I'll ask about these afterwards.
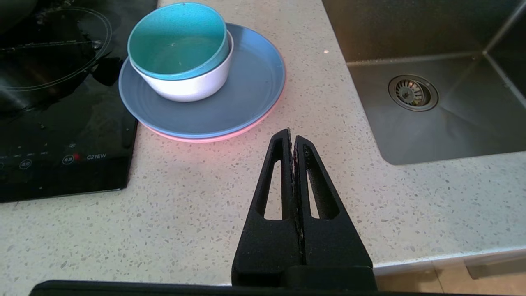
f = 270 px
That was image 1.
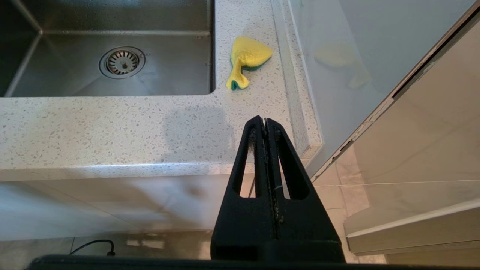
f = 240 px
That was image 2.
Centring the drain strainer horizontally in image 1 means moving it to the left.
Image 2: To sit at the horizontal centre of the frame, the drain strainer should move right.
